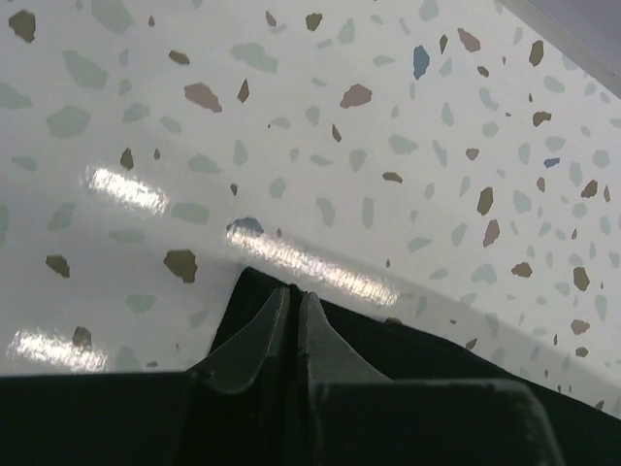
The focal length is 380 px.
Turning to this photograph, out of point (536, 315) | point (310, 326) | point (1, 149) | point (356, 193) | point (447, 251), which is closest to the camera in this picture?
point (310, 326)

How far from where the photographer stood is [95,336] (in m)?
0.184

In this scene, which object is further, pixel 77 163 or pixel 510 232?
pixel 510 232

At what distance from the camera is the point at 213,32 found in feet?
0.655

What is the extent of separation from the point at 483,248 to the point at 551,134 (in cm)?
10.5

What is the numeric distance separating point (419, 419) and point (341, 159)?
203mm

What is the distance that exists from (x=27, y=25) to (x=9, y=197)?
79mm

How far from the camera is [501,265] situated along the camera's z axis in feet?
0.876

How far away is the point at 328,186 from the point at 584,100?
22.7cm

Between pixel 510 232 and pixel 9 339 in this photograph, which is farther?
pixel 510 232

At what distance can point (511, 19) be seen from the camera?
0.266 metres

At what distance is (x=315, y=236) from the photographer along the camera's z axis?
0.221 metres

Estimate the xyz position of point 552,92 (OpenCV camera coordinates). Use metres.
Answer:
(0.177, -0.107, 0.280)

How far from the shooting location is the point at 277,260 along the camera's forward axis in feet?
0.701

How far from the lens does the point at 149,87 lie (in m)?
0.190

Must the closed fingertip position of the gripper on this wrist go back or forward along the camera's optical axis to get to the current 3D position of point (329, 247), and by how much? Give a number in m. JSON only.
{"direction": "forward", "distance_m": 0.075}

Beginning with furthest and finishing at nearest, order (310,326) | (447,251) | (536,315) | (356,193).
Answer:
(536,315)
(447,251)
(356,193)
(310,326)

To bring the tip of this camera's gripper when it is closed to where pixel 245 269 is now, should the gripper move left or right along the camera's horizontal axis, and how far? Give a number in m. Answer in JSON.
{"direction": "left", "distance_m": 0.031}

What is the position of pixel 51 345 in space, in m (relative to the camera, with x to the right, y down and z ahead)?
(-0.126, 0.052, 0.178)

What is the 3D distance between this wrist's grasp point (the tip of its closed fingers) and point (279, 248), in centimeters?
6.9

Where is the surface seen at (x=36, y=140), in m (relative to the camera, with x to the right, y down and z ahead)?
(-0.131, -0.045, 0.174)

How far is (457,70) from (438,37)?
0.082ft

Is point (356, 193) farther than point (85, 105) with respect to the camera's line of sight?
Yes

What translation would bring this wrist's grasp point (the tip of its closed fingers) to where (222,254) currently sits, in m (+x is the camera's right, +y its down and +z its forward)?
(-0.042, -0.014, 0.055)

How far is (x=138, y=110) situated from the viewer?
0.188 metres

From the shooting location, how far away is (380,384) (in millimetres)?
33

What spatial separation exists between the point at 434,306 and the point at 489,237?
0.211 feet
